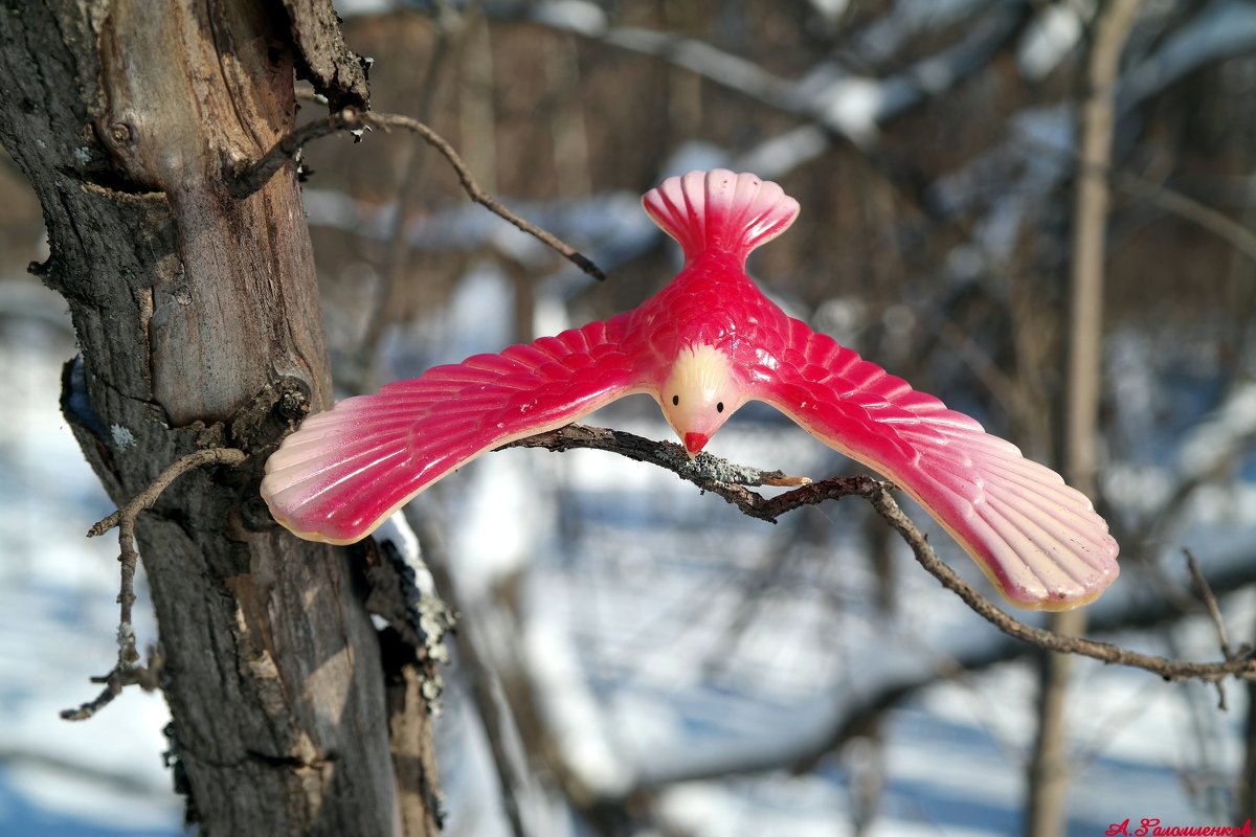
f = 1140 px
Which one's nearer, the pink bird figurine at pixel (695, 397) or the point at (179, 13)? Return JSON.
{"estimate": "point at (179, 13)"}

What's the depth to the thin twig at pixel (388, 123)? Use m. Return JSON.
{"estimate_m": 0.212}

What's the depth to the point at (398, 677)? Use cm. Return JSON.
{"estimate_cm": 28.9}

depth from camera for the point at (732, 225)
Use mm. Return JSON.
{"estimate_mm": 278}

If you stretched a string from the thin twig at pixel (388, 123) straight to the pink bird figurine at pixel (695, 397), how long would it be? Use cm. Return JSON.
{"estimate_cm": 8.1}

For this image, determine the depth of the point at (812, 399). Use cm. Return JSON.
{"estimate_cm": 23.9}

